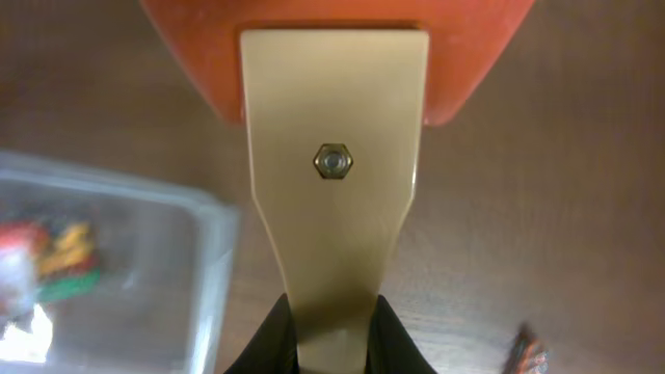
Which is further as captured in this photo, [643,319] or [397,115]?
[643,319]

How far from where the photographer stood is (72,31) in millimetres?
303

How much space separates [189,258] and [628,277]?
0.401m

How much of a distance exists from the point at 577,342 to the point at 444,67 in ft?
1.178

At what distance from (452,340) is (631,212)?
20.4 cm

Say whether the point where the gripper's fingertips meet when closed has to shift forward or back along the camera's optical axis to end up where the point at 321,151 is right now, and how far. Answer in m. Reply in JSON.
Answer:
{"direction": "back", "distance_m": 0.031}

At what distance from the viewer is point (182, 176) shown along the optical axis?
0.302 m

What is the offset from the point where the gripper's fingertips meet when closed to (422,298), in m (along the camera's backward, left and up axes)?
(-0.209, -0.084, -0.067)

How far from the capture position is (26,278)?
0.297 metres

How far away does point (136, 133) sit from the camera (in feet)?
0.991

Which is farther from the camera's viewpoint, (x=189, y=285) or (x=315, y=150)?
(x=189, y=285)

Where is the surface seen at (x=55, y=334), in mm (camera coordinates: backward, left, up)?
(-297, 244, -132)

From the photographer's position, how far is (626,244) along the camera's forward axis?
308mm

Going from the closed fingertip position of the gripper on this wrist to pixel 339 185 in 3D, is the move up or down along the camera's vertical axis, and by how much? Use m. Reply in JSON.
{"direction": "up", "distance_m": 0.035}

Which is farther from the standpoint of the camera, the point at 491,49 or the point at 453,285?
the point at 453,285

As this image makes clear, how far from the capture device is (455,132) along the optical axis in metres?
0.307

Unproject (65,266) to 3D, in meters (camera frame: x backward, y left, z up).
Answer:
(-0.298, 0.235, -0.072)

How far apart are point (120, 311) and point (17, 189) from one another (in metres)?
0.143

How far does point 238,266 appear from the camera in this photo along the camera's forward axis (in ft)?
0.988

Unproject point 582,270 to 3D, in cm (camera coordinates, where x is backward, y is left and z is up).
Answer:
(-30.7, -23.3, -7.8)

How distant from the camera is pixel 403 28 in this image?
2.30 inches

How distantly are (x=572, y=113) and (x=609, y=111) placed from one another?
0.117 feet

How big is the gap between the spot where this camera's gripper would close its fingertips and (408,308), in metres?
0.233

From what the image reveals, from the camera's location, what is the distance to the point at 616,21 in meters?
0.313

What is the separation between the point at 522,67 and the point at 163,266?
374 millimetres
